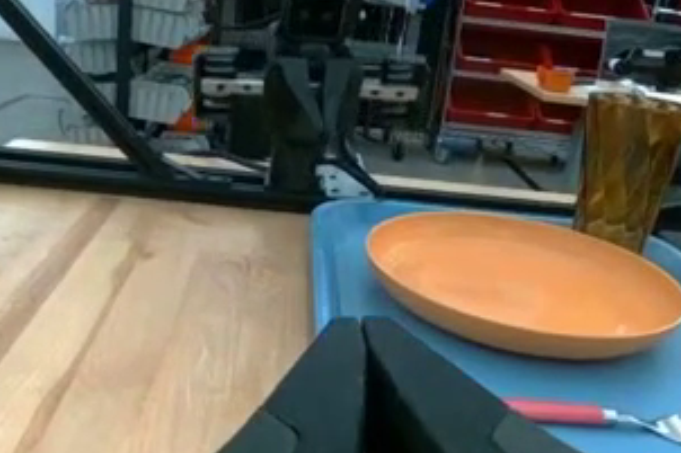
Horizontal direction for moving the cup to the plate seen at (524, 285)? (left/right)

left

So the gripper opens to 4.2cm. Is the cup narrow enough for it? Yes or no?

no

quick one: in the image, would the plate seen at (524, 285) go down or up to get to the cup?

up

